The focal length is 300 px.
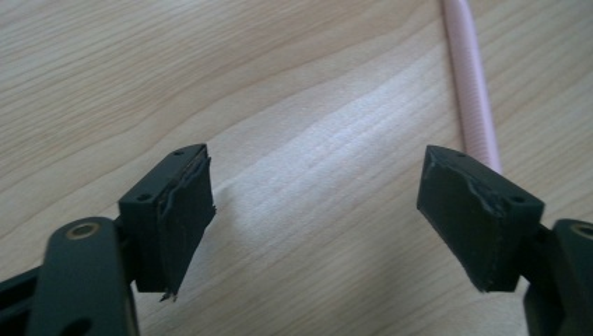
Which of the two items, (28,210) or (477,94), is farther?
(477,94)

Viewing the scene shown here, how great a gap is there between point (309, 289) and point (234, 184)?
49 mm

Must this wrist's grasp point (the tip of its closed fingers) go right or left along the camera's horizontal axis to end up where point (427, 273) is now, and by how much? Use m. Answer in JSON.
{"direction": "right", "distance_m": 0.040}

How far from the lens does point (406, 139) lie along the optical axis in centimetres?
13.1

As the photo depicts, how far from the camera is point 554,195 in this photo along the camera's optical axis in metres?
0.13

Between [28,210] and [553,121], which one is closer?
[28,210]

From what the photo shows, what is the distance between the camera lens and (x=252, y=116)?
131 mm

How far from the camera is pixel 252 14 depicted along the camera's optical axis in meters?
0.15

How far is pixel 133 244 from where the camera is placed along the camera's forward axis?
0.07m

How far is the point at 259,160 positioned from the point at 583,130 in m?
0.15

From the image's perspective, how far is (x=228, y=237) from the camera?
11.6cm

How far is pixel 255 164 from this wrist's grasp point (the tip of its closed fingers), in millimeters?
30

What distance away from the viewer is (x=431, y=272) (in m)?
0.12

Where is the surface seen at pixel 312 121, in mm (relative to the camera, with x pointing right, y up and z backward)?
(7, 20, -132)

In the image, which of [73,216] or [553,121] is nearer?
[73,216]

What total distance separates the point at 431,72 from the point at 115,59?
0.15 meters

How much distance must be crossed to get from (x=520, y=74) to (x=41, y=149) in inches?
8.48

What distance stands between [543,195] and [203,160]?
0.14 m

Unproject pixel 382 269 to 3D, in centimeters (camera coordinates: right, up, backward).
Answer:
(3.2, -3.8, -11.4)

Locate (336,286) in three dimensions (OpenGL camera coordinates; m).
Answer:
(0.015, -0.044, -0.112)

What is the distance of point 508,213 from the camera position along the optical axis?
66mm

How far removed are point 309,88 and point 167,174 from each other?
79mm

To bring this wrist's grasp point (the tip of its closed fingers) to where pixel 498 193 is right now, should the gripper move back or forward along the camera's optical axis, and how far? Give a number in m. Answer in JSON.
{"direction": "back", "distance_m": 0.042}

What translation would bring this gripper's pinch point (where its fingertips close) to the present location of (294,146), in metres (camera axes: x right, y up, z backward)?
(-0.011, 0.011, -0.016)

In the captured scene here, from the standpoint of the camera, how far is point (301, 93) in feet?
0.45
